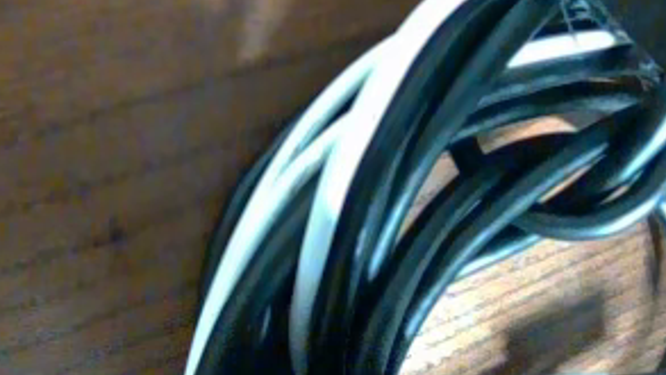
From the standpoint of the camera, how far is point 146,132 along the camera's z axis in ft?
0.296

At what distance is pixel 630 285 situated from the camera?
0.136 m

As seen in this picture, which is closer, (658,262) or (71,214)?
(71,214)

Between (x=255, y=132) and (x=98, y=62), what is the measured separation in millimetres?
21

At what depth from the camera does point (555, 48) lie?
96 millimetres

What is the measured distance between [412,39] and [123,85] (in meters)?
0.035

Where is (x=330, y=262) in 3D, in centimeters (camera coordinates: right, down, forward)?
(0.0, 0.9, 8.8)

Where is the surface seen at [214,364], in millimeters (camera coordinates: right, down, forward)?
(-14, 21, 90)

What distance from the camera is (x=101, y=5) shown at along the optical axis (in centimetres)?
8.4

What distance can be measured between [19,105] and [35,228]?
0.015m

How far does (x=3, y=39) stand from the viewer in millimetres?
81

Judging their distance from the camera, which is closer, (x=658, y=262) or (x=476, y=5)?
(x=476, y=5)

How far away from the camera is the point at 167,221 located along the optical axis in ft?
0.309

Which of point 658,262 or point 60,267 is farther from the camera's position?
point 658,262

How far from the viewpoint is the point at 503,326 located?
0.125 m

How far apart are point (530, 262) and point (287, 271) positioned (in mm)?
51

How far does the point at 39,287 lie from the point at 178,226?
0.059 ft

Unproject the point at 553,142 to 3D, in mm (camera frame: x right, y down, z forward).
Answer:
(29, -6, 97)

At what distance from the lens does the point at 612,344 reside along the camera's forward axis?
0.453 feet

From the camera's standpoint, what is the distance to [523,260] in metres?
0.123
